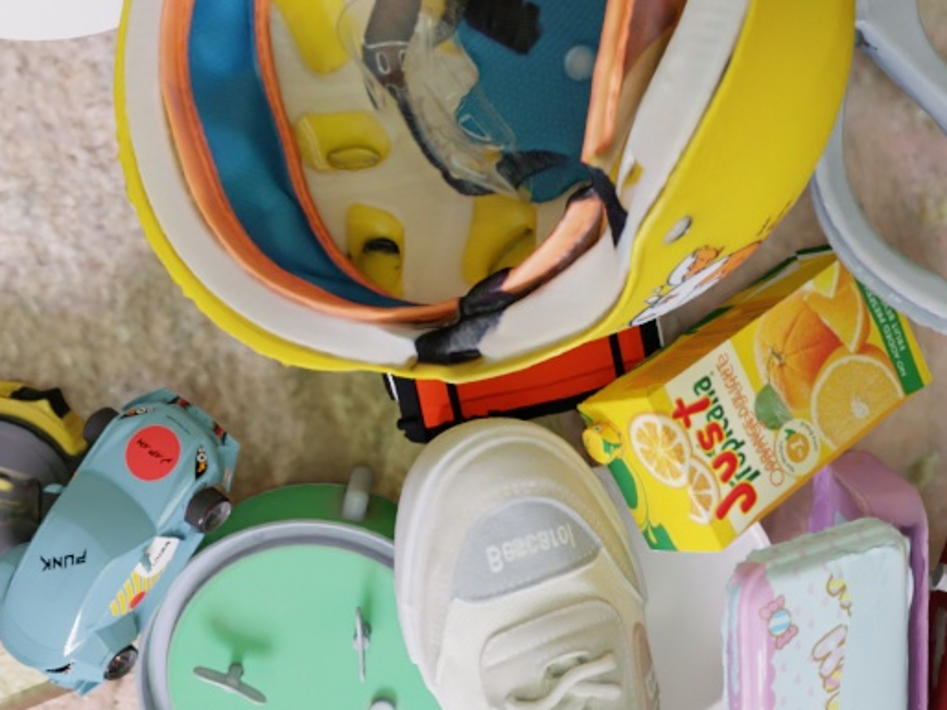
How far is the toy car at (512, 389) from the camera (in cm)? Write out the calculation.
Endpoints: (391, 398), (662, 342)
Real size ≈ 9.9 cm
Apparent size = sqrt((662 - 391)^2 + (398 - 342)^2) = 277 px
Focal length ≈ 1690 px
Depth = focal length * real size / apparent size = 1690 * 9.9 / 277 = 60.4 cm
